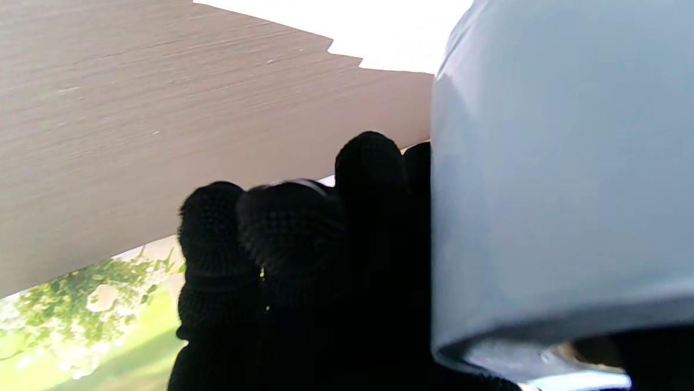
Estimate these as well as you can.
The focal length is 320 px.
camera depth of the spot at (x=6, y=176): 219 millimeters
direct distance the spot at (x=187, y=10)–the spot at (x=229, y=245): 143 millimeters
farther item, the spot at (x=26, y=337) vs the spot at (x=49, y=163): the spot at (x=26, y=337)
the spot at (x=187, y=10) depth estimate: 172 millimeters
the spot at (x=105, y=145) or the spot at (x=146, y=183) nearer camera: the spot at (x=105, y=145)
depth to the spot at (x=229, y=245): 97 millimeters
